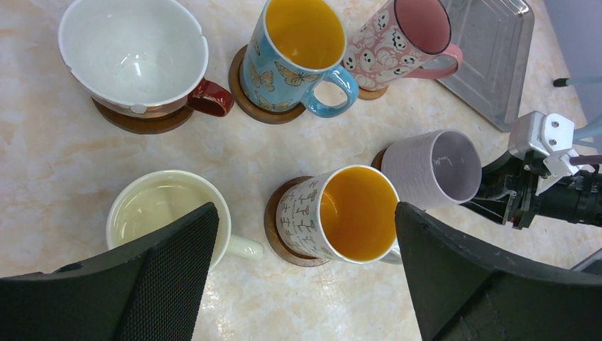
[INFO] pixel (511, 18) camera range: 66 centimetres.
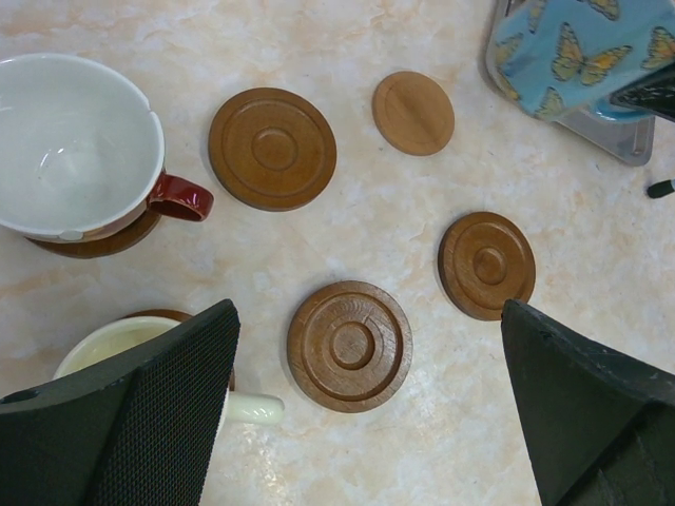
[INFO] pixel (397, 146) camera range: 44 centimetres.
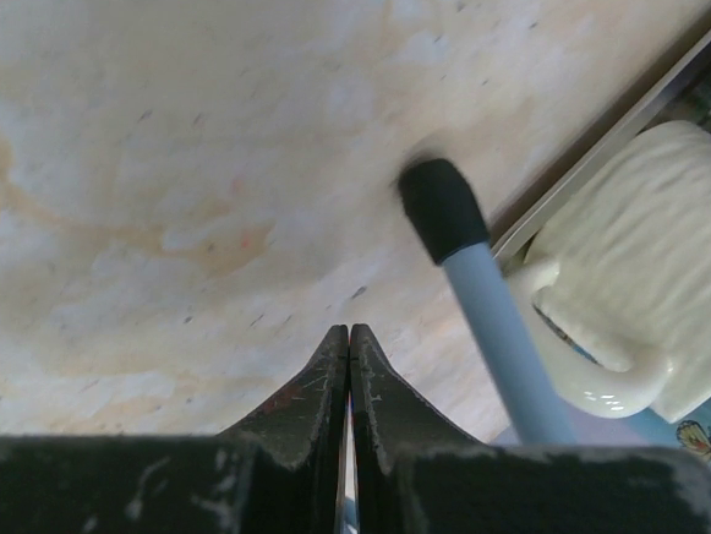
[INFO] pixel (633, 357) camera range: 19 centimetres.
